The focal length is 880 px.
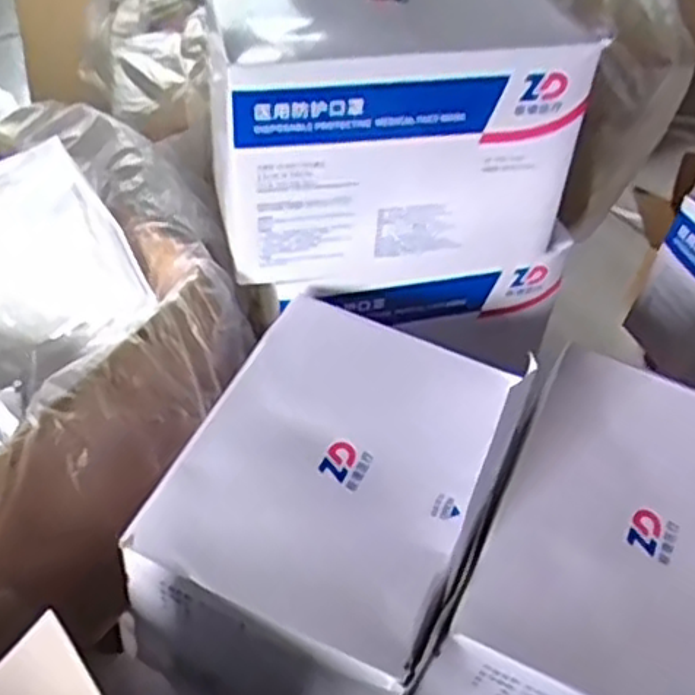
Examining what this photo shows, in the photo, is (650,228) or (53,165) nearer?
(53,165)

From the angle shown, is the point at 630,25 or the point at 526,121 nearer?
the point at 526,121

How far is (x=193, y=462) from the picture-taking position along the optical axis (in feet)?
1.93

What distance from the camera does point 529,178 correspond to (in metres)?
0.70

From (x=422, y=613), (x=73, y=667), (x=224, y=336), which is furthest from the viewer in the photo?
(x=224, y=336)

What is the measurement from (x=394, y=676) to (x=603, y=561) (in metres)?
0.17

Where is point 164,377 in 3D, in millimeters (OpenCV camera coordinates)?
(-134, 22, 636)

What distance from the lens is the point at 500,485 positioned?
0.58 metres

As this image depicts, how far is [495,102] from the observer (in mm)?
626

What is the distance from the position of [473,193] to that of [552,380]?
6.28 inches

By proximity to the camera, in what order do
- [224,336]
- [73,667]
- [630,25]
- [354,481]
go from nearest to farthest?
1. [73,667]
2. [354,481]
3. [224,336]
4. [630,25]

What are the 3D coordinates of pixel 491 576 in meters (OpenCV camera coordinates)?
(0.091, 0.145, 0.555)

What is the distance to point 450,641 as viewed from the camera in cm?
55.0

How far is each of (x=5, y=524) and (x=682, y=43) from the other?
775 millimetres

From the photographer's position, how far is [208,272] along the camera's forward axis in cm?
67.6

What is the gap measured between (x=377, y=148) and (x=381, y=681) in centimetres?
36.4

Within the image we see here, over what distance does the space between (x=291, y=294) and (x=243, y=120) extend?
16.2 cm

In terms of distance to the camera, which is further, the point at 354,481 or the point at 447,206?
the point at 447,206

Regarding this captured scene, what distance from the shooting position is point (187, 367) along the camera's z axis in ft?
2.12

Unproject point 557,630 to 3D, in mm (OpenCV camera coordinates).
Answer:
(130, 176, 545)

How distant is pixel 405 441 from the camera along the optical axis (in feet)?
2.07

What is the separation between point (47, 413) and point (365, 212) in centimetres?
28.2

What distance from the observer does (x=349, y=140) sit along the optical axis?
63.5cm
